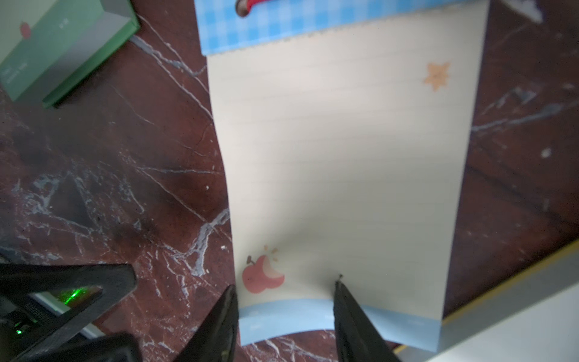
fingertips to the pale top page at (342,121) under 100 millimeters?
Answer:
Yes.
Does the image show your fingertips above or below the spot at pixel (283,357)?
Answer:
Above.
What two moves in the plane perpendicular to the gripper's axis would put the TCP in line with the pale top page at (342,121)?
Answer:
22 millimeters to the right, 70 millimeters up.
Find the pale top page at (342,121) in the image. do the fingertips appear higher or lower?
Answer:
Lower.
